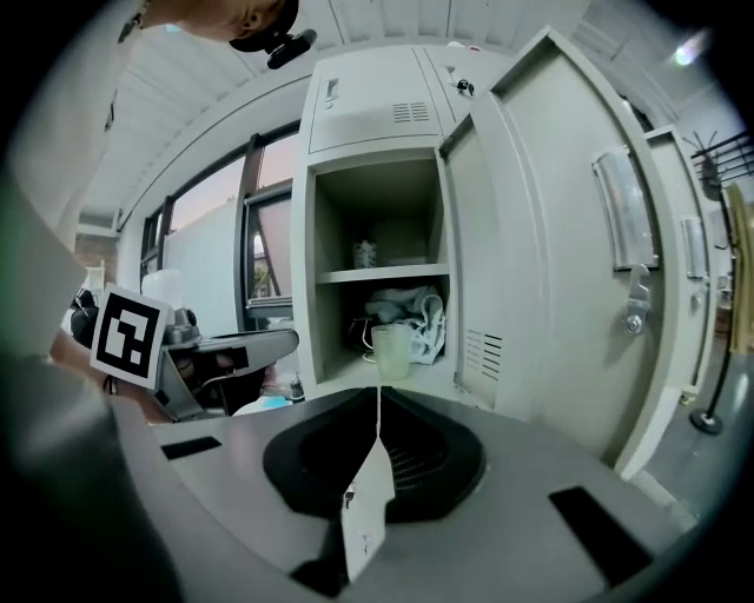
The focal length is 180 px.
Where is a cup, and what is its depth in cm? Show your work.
Pixel: (391, 339)
Edge pixels: (374, 352), (409, 352)
Span in pixels = 409 − 374 = 35 px
Actual span ≈ 6.8 cm
Distance from the camera = focal length × actual span / span in pixels = 180 × 6.8 / 35 = 35.0 cm
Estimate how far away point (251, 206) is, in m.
1.103
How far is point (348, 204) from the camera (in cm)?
48.0
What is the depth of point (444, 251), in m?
0.367
